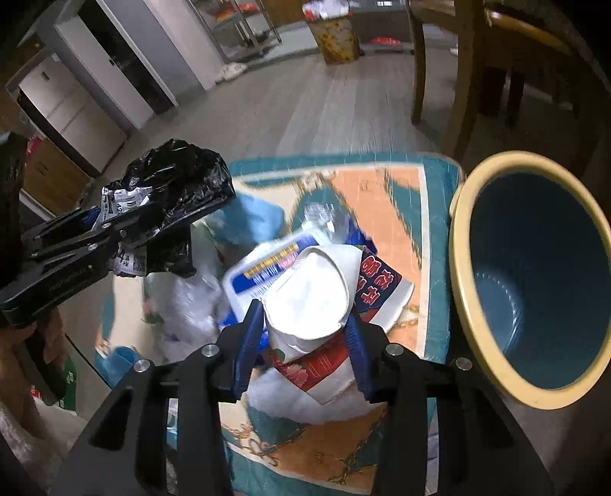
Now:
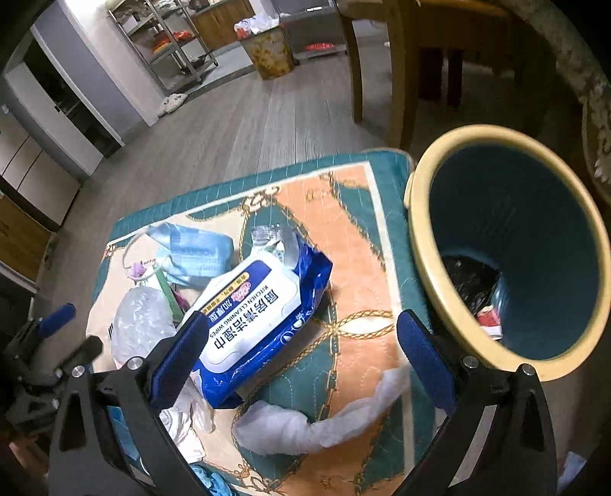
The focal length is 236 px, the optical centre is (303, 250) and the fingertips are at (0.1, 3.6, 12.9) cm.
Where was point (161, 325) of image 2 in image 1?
[203, 279]
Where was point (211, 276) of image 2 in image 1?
[259, 242]
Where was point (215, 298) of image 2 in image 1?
[262, 262]
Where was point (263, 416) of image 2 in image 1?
[279, 382]
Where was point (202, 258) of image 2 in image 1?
[253, 223]
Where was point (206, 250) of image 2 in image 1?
[258, 217]
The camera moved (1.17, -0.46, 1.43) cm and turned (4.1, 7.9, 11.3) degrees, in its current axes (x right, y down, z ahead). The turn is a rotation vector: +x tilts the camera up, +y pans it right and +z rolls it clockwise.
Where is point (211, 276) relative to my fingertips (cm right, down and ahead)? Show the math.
In image 1: (259, 242)
Lens distortion: too large to triangulate
Depth by eye ≈ 19.9 cm
Right of the camera ≈ -8.2 cm
Down from the camera ≈ 2.4 cm
Offset = (right, down, depth) - fingertips = (-8.2, 2.4, 19.9) - (0.1, 3.6, 12.9) = (-8.3, -1.2, 7.0) cm
Between the fingers? no
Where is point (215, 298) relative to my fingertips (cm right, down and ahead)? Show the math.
In image 1: (262, 262)
Lens distortion: too large to triangulate
Depth by eye ≈ 17.3 cm
Right of the camera ≈ -6.8 cm
Down from the camera ≈ 3.8 cm
Offset = (right, down, depth) - fingertips = (-6.8, 3.8, 17.3) - (0.1, 3.6, 12.9) = (-6.9, 0.2, 4.4) cm
Between the fingers? no
